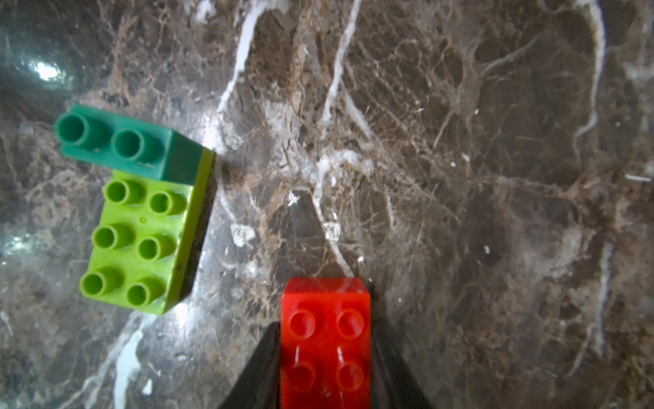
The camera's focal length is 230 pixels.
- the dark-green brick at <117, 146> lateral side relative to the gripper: Left.
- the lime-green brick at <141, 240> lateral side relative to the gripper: Left.
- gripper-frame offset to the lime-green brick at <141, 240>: 69 millimeters to the left / 39 millimeters up / 6 millimeters forward.
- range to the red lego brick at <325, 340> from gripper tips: 18 millimeters.
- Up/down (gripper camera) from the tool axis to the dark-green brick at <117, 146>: Up.
